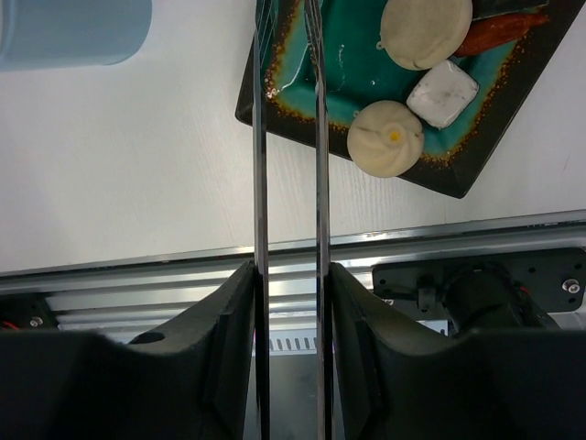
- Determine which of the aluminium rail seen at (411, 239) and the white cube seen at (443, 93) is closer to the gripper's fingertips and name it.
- The white cube.
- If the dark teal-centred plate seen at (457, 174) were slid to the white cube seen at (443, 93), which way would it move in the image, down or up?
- Up.
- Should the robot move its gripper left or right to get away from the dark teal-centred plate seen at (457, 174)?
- Left.
